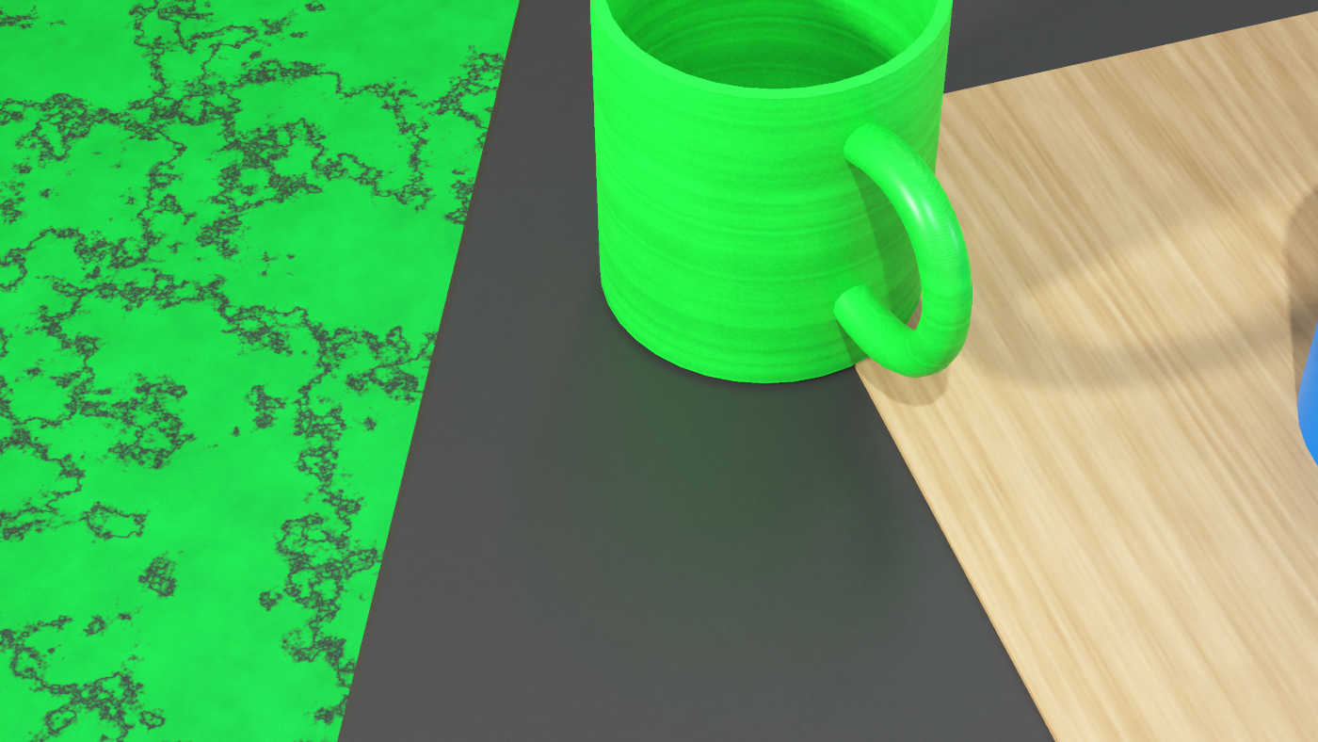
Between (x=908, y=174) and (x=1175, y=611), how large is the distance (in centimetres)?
10.3

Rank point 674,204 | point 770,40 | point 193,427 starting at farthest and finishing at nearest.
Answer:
point 193,427, point 770,40, point 674,204

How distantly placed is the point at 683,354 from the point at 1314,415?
13.5 cm

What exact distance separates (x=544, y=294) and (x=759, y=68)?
0.07 metres

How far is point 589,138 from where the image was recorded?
0.57 meters

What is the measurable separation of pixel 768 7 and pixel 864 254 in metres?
0.07

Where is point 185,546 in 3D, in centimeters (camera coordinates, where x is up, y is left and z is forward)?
(-12.7, 34.3, 168.0)

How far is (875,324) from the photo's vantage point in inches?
19.16

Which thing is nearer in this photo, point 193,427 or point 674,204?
point 674,204

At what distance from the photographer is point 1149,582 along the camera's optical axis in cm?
46.9

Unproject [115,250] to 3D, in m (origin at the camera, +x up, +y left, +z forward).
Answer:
(0.098, 0.445, 1.897)

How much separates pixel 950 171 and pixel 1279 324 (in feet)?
0.28

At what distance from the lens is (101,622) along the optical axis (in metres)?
1.63

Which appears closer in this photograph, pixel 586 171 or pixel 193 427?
pixel 586 171

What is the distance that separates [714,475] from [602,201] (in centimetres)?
6.6

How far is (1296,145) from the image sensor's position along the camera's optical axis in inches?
22.11

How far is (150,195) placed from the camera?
1944 mm

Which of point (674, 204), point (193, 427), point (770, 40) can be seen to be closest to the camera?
point (674, 204)

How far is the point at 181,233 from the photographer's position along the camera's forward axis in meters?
1.91

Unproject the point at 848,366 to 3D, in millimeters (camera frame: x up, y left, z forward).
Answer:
(1, -42, 511)

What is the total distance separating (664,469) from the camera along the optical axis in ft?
1.62

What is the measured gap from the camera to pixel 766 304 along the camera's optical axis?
49.1cm

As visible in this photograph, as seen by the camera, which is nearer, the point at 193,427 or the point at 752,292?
the point at 752,292
